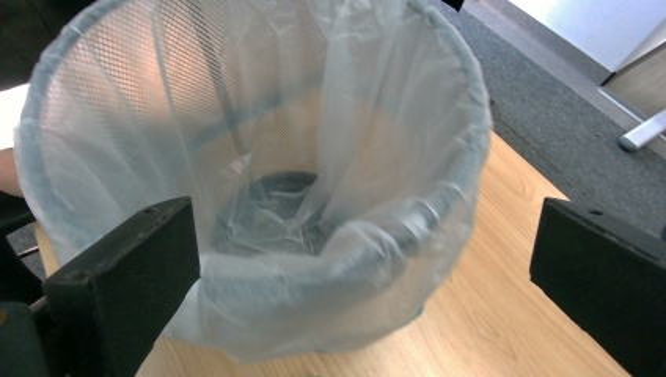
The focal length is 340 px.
Say which is nearer to the lens: point (131, 36) or the liner at (338, 259).
A) point (131, 36)
B) the liner at (338, 259)
Answer: B) the liner at (338, 259)
Distance of point (248, 88) from camera < 500 millimeters?
A) Yes
B) No
Answer: A) Yes
Quick check: how far is point (596, 156) from point (283, 219)?
A) 572 millimeters
B) 884 millimeters
C) 370 millimeters
D) 1366 millimeters
Answer: D) 1366 millimeters
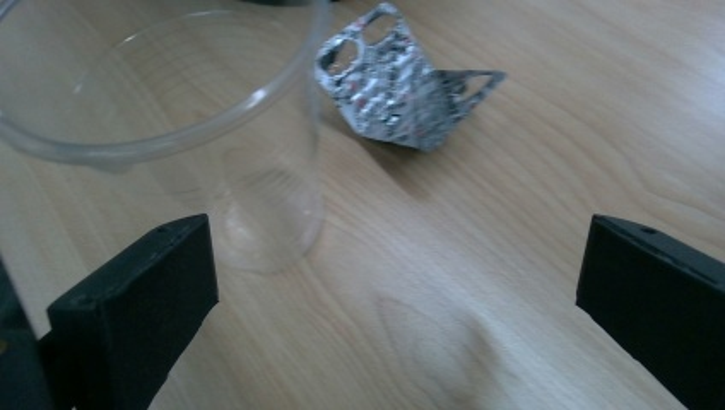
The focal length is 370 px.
Say which is nearer to the lens: the blister pack at (394, 84) or point (105, 345).
A) the blister pack at (394, 84)
B) point (105, 345)
Answer: B) point (105, 345)
Distance of point (346, 94) from camera < 300 millimeters?
A) Yes
B) No
Answer: A) Yes
Quick check: how far is the blister pack at (394, 84) from point (354, 392)?
A) 67 millimeters
B) 137 millimeters
Answer: B) 137 millimeters
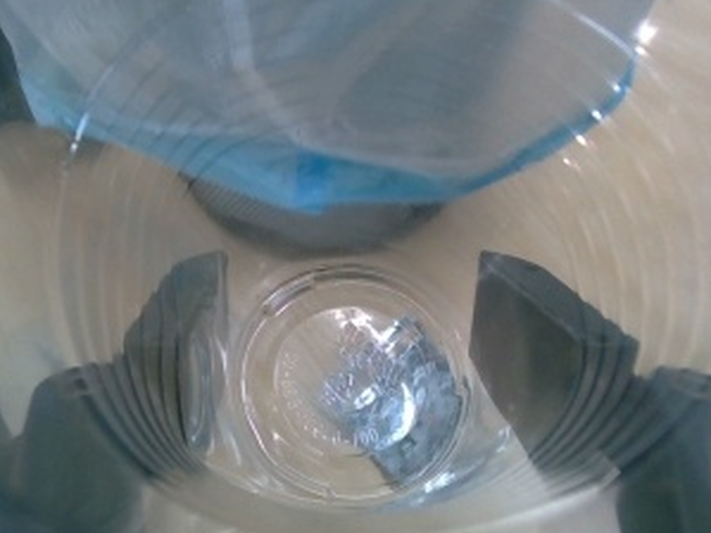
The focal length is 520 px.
Say which is nearer to the lens: point (671, 322) or point (326, 177).
A) point (671, 322)
B) point (326, 177)
Answer: B) point (326, 177)
Distance of point (686, 122) from camera < 200 millimeters?
A) No
B) Yes
Answer: A) No
Quick check: how far is point (640, 105) from point (457, 265)?
A) 368 millimeters
B) 39 millimeters
C) 82 millimeters
D) 174 millimeters
Answer: D) 174 millimeters
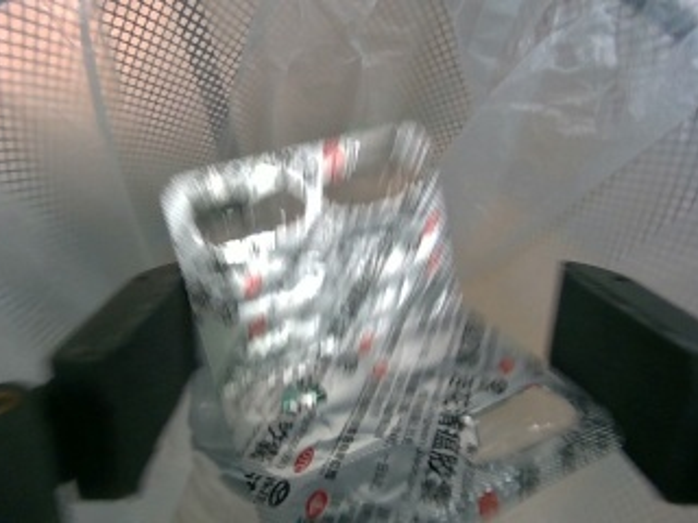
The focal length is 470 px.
Say which is nearer to the lens: point (125, 81) or point (411, 77).
A) point (125, 81)
B) point (411, 77)
Answer: A) point (125, 81)
Distance of point (358, 31) from camera < 90 millimeters?
A) Yes
B) No
Answer: B) No
Quick check: how far is the bag at (568, 99) from point (125, 81)?
A) 401 millimeters
B) 136 millimeters
C) 234 millimeters
D) 689 millimeters
Answer: B) 136 millimeters
